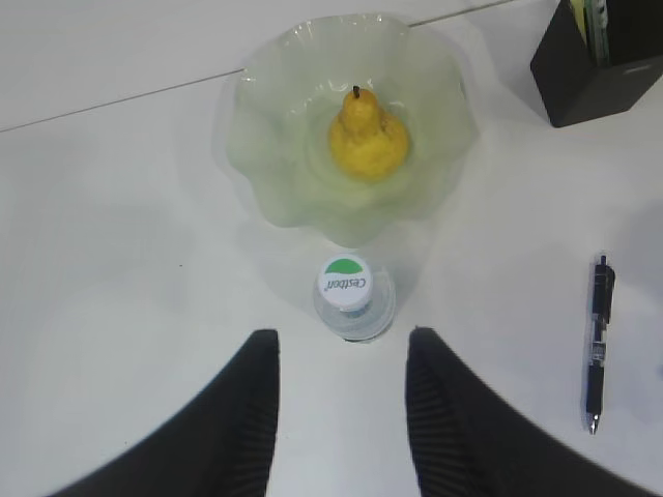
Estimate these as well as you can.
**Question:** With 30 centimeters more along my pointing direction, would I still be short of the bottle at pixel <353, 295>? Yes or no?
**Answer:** No

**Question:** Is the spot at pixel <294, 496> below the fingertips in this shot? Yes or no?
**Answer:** Yes

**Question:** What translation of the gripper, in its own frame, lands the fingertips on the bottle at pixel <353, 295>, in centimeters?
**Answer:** Right 0.9 centimeters, down 6.4 centimeters and forward 15.5 centimeters

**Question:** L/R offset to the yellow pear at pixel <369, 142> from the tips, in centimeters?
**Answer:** Right 2.7 centimeters

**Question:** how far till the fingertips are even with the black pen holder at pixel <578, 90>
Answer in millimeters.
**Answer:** About 336 millimeters

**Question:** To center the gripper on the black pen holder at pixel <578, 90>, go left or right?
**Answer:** Right

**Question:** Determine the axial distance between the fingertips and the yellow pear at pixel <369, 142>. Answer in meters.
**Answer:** About 0.328 meters

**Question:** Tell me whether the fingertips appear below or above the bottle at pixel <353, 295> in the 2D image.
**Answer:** Below

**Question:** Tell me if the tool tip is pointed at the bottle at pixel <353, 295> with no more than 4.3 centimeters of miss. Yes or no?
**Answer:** No

